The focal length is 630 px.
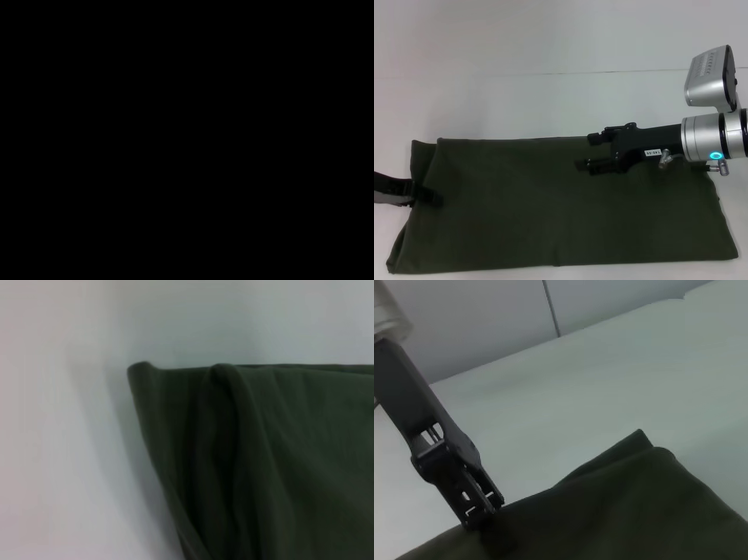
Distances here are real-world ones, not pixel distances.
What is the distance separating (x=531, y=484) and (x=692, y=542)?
0.519ft

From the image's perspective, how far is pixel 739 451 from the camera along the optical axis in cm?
46.9

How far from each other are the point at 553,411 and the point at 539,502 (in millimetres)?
167

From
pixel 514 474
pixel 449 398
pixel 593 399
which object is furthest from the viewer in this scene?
pixel 449 398

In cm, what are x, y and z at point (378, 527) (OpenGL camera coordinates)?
(-14.0, -8.4, -51.3)

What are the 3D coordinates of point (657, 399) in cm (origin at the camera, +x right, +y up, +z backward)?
(8.8, 1.9, -58.0)

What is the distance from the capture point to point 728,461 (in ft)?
1.515

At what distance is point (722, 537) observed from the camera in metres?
0.389

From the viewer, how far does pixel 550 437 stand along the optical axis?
1.866ft

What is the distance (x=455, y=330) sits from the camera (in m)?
0.763

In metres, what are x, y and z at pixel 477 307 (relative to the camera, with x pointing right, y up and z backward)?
(-0.096, 0.131, -0.760)

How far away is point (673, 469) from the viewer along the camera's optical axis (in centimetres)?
45.4

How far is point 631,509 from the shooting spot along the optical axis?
43.1 centimetres

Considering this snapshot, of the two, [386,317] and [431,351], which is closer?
[386,317]

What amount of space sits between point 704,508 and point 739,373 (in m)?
0.206

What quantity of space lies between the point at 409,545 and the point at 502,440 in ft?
0.467

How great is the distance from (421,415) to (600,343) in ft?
1.261

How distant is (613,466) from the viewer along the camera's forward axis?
1.580ft

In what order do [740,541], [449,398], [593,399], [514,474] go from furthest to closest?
1. [449,398]
2. [593,399]
3. [514,474]
4. [740,541]

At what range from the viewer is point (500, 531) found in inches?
17.56

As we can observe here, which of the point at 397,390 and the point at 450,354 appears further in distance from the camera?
the point at 450,354

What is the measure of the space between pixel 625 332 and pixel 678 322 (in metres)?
0.062

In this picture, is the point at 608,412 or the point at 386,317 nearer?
the point at 386,317
